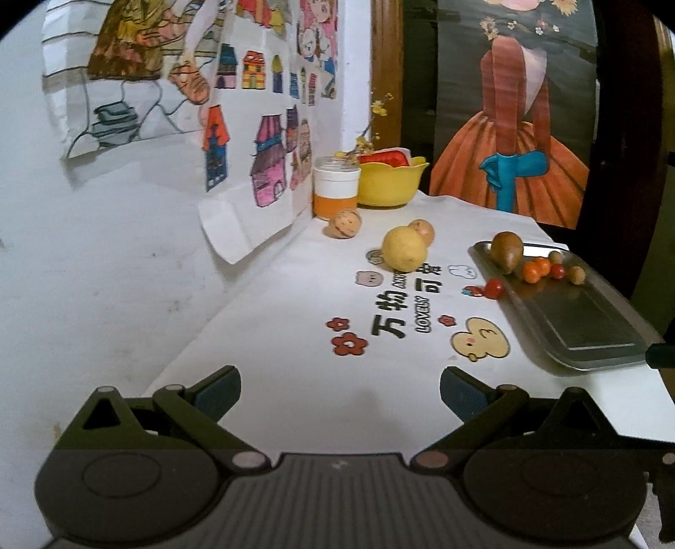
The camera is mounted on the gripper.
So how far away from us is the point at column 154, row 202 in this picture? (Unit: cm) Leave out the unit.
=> 19.7
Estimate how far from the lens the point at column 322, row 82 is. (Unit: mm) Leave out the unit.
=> 490
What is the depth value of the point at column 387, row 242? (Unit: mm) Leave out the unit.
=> 374
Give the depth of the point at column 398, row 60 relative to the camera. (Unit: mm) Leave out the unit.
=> 600
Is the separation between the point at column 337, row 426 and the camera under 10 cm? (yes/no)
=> No.
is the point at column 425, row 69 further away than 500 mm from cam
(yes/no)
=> Yes.
